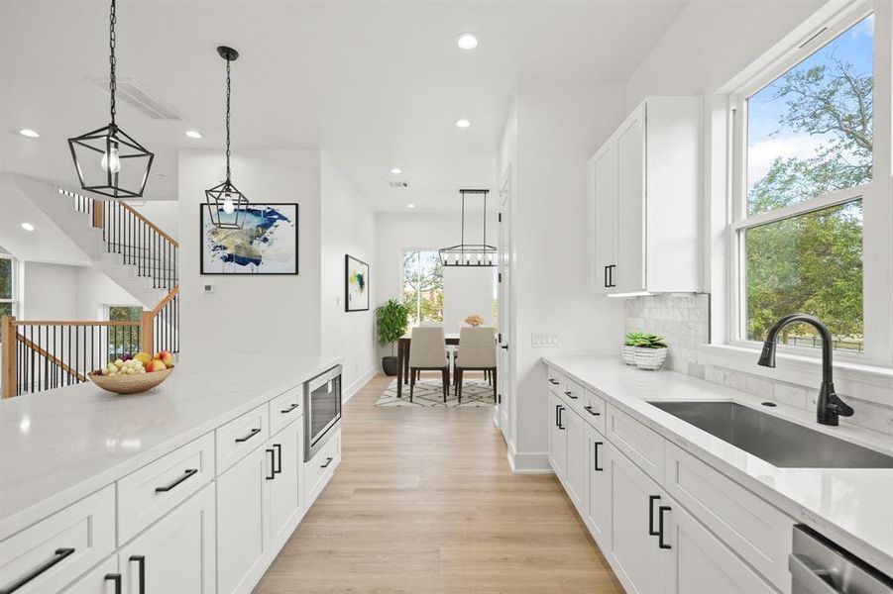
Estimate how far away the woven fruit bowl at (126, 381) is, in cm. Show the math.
Opposite edges: (88, 376), (172, 372)
Actual size ≈ 32.6 cm
Size in the image = sqrt((172 - 88)^2 + (376 - 372)^2) = 84 px
Focal length ≈ 440 px
Depth = focal length * actual size / size in the image = 440 * 32.6 / 84 = 170.8 cm
